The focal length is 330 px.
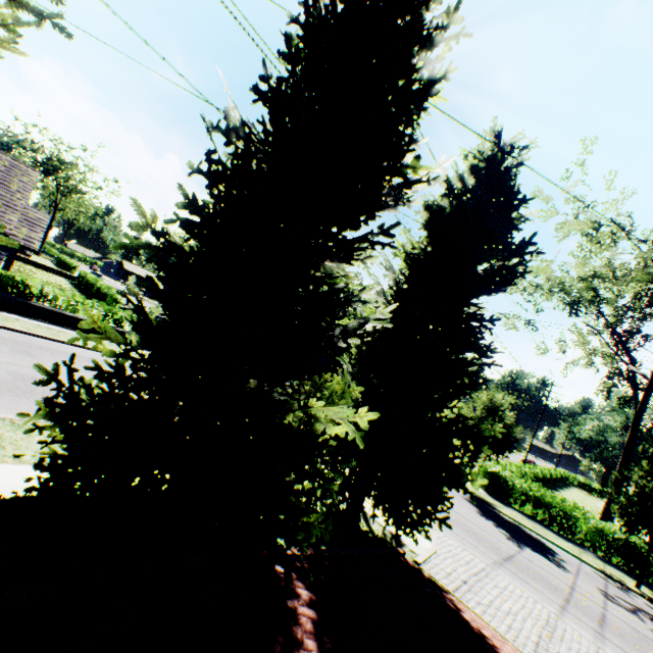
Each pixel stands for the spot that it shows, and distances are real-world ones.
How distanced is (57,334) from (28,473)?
12.4 m

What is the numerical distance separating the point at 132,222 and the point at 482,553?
14036mm

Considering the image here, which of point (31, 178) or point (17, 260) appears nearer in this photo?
point (31, 178)

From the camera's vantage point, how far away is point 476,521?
14.6 m

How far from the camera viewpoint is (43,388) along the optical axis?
9.70 meters

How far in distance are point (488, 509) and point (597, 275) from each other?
16.3 metres

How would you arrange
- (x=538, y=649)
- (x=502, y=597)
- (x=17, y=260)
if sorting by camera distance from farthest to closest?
(x=17, y=260), (x=502, y=597), (x=538, y=649)

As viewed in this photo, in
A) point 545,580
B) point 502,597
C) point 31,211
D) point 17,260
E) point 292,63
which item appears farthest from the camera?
point 17,260

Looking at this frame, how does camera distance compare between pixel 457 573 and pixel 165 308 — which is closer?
pixel 165 308

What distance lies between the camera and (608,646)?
8.73 m

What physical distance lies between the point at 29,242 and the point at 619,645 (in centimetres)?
2975

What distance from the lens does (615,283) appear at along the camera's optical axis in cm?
1981

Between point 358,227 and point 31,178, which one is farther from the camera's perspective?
point 31,178

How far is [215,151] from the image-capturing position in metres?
4.77

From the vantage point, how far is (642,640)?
9.96 meters

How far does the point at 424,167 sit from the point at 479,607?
10.0m

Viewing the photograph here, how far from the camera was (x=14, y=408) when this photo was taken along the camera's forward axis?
8.03 meters

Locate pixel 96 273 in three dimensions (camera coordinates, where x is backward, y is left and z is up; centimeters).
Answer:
(-5916, 4169, 952)

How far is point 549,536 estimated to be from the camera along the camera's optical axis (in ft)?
56.1

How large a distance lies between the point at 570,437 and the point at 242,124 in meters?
100

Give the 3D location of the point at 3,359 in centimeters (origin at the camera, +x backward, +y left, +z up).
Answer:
(-1048, 1037, -106)

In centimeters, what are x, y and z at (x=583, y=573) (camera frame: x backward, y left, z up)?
(-1377, -1082, -1043)

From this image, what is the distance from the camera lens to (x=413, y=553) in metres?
9.11
